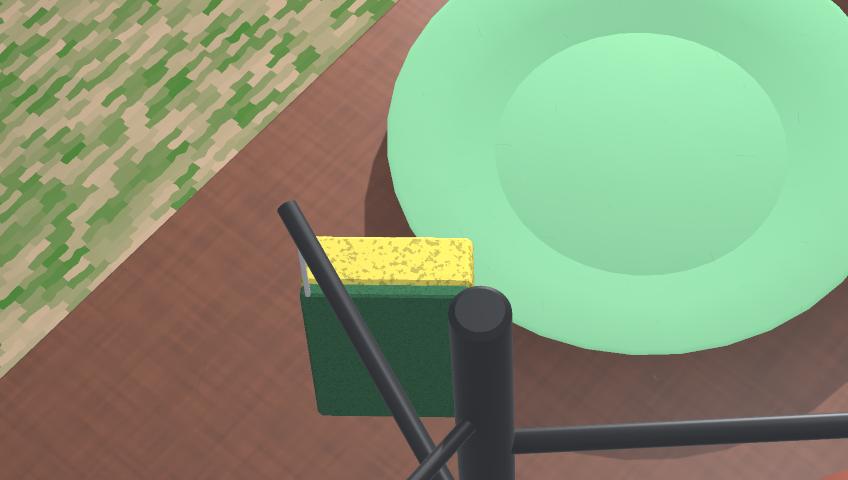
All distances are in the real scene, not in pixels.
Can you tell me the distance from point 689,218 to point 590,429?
434 millimetres

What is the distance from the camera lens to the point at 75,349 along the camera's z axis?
1.13m

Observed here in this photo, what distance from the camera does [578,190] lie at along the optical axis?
1.16 meters

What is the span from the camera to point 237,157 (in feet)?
3.89

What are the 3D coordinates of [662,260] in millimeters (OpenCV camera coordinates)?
(118, 10, 1140)

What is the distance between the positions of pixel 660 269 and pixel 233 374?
0.711ft

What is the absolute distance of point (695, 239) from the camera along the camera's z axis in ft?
3.76

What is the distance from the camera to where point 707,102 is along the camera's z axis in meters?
1.19

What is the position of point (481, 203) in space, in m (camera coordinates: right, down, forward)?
(0.029, -0.018, 1.156)

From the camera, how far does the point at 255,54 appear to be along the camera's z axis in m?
2.22

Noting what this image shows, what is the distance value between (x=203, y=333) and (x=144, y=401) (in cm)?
4.6

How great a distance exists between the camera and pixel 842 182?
1.15m

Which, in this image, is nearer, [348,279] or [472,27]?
[348,279]

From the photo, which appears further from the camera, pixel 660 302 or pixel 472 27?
pixel 472 27

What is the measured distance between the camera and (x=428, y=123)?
1.17 metres

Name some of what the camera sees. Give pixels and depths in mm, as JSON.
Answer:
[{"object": "plate", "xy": [633, 162], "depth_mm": 1170}]

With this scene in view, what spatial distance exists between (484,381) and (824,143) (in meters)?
0.52
